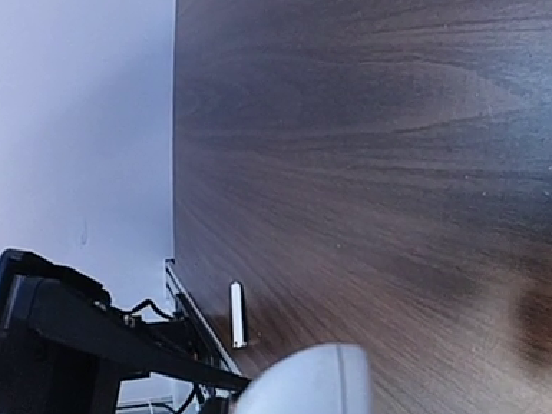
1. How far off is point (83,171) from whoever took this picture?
The camera is 0.731 meters from point (83,171).
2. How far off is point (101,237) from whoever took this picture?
The camera is 0.762 meters from point (101,237).
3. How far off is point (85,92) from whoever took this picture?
The camera is 0.708 meters from point (85,92).
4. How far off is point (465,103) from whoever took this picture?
The camera is 0.179 meters from point (465,103).
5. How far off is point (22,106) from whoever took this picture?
The camera is 0.675 meters from point (22,106).
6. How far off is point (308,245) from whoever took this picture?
The camera is 0.318 meters from point (308,245).
